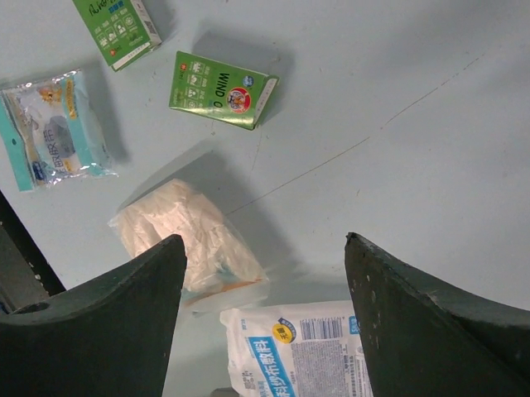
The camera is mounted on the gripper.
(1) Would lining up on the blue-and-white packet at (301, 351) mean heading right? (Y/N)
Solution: Y
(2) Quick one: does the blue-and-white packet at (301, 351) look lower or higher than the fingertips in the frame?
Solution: lower
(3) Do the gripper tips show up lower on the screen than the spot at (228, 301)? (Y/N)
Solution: N
